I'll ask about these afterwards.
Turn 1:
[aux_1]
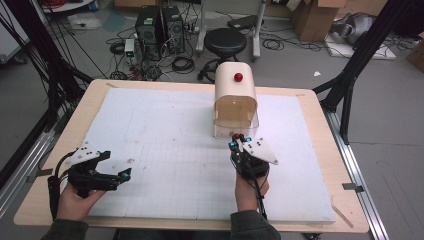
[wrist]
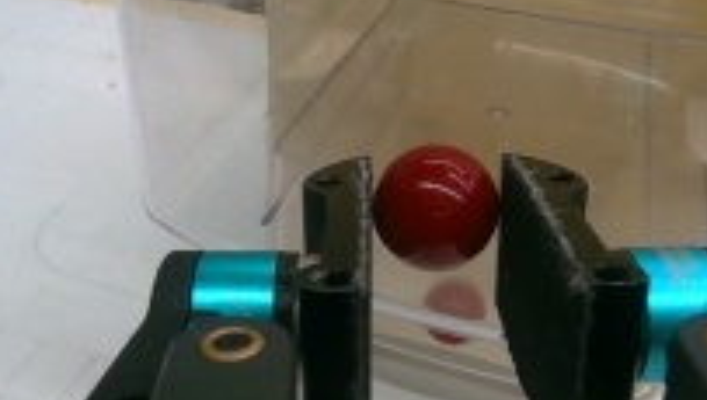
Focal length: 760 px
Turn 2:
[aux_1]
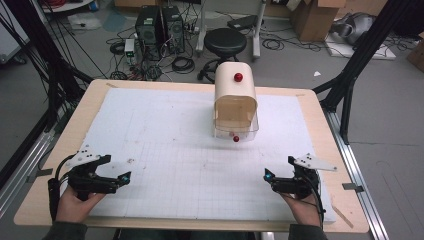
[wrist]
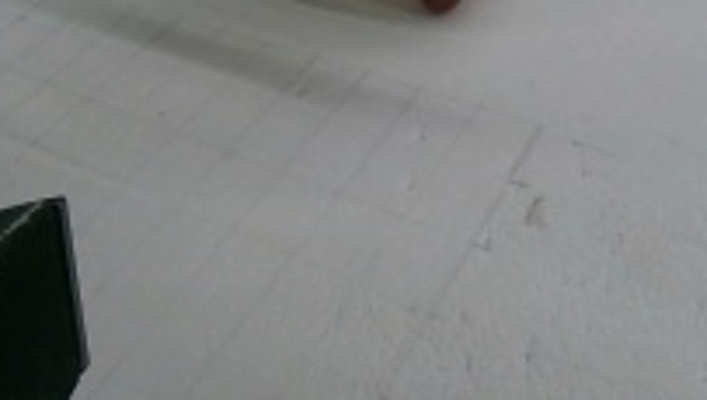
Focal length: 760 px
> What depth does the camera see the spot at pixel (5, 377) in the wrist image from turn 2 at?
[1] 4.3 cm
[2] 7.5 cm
[2]
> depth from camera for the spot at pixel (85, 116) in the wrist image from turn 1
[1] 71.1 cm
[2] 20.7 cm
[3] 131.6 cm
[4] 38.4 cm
[4]
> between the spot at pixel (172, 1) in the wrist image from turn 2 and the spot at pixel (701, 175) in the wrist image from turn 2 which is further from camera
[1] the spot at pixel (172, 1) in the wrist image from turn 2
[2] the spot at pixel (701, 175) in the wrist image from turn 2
[1]
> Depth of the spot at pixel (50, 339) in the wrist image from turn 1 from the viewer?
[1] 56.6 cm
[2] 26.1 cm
[2]
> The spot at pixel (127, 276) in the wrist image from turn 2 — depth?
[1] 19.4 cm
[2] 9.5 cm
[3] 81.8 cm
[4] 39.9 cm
[1]
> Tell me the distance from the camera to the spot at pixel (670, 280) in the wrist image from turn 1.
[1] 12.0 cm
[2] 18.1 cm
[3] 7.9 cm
[3]
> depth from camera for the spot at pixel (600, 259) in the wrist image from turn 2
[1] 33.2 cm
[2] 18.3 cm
[2]
